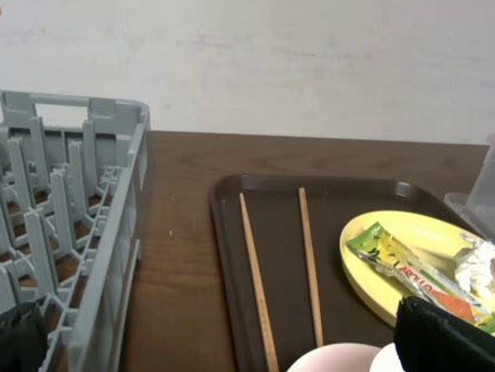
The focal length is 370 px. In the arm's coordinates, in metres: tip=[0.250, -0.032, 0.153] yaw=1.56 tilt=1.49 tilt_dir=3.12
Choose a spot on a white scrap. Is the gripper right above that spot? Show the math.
White scrap: at (482, 275)
Going straight down, the gripper lands: below the image
Offset right in the image ≈ 0.261 m
Offset up in the image ≈ 0.180 m
Image right, in the arm's axes = (cos(yaw), sin(yaw)) = (cos(1.56), sin(1.56)) = (0.011, 1.000)
Image up, in the arm's axes = (-sin(yaw), cos(yaw)) = (-1.000, 0.011)
Move = offset right × image right + offset up × image up = 0.261 × (0.011, 1.000) + 0.180 × (-1.000, 0.011) = (-0.177, 0.263) m
New position = tip + move = (0.250, -0.032) + (-0.177, 0.263) = (0.073, 0.231) m
Length of the move = √((-0.177)² + 0.263²) = 0.317 m
Lined up (within 0.02 m)? 0.317 ≥ 0.02, so no
